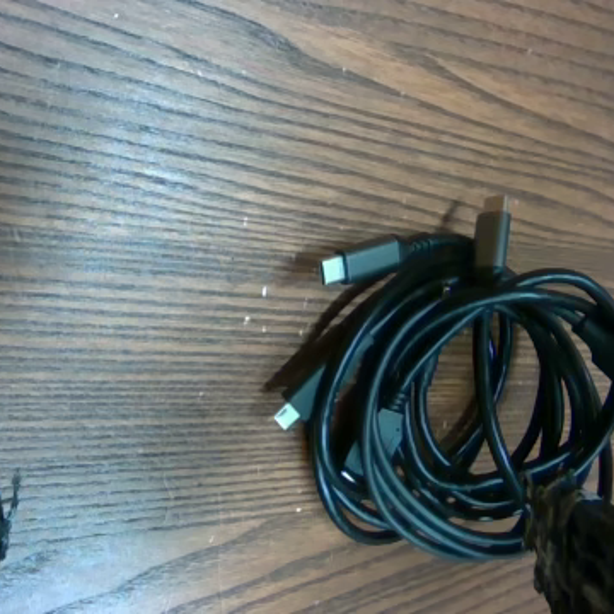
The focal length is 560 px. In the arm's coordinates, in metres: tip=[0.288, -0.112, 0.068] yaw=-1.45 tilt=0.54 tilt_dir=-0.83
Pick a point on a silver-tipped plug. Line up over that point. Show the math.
Silver-tipped plug: pixel (347, 268)
Going straight down, the gripper lands at: (156, 382)
Error right in the picture ≈ 0.055 m
Error up in the picture ≈ 0.034 m
Picture right, in the arm's axes = (cos(yaw), sin(yaw)) = (cos(-1.45), sin(-1.45)) = (0.121, -0.993)
Picture up, in the arm's axes = (-sin(yaw), cos(yaw)) = (0.993, 0.121)
Move = error right · picture right + error up · picture up = 0.055 · (0.121, -0.993) + 0.034 · (0.993, 0.121) = (0.040, -0.051) m
Target = tip + move = (0.288, -0.112) + (0.040, -0.051) = (0.328, -0.163) m
Distance to move = √(0.040² + (-0.051)²) = 0.065 m
Lined up already (within 0.02 m)? 0.065 ≥ 0.02, so no
